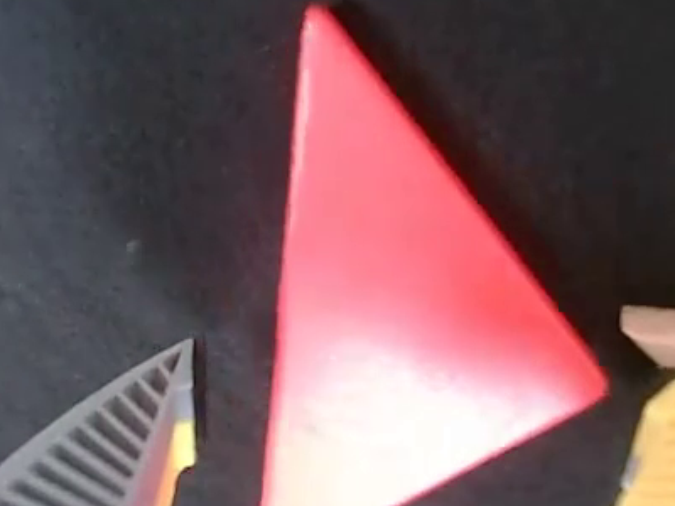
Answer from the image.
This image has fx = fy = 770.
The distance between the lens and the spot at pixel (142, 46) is 107 mm.
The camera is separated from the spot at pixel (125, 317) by 121 mm.
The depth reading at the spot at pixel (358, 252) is 110 mm.
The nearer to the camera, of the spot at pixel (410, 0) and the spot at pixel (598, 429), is the spot at pixel (410, 0).
